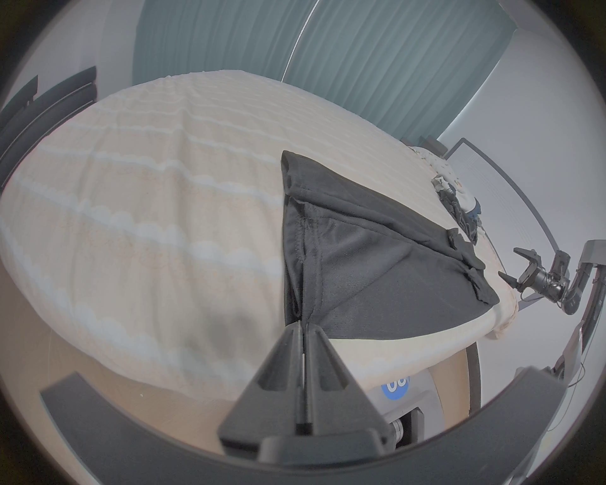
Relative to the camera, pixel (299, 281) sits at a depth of 4.6 inches.
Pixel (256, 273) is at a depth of 4.5 inches.
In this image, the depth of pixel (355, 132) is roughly 20.4 inches.
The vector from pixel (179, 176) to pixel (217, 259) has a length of 3.8 inches.
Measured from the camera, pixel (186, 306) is 3.3 inches away.
